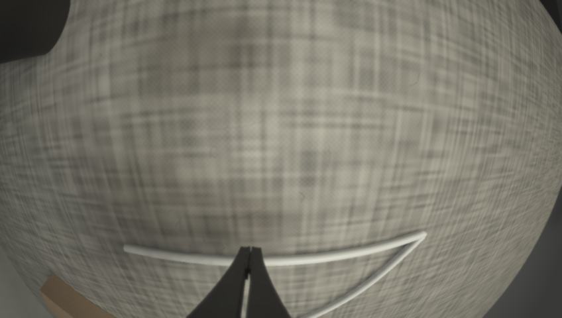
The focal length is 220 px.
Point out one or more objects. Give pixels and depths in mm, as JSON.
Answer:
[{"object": "box", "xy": [85, 302], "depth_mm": 129}]

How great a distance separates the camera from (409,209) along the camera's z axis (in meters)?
0.117

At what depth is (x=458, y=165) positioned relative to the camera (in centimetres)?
11.1

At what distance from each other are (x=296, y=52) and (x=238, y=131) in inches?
1.69

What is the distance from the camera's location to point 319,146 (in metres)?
0.099

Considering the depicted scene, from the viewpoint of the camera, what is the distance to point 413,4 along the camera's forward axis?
3.05 inches

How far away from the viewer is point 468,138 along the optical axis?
0.105 meters

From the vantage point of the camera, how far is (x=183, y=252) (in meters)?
0.111

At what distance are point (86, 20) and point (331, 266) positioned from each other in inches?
8.20

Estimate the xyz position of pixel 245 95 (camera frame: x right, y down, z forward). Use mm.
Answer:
(-15, -27, 88)

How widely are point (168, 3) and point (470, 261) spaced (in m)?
0.335

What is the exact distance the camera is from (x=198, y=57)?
0.081 meters

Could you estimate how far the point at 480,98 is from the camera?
0.097m

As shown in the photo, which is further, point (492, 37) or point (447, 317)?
point (447, 317)

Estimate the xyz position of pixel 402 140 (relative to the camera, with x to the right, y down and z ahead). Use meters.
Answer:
(0.064, -0.010, 0.101)

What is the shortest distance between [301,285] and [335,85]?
4.95 inches

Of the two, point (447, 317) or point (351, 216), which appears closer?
point (351, 216)
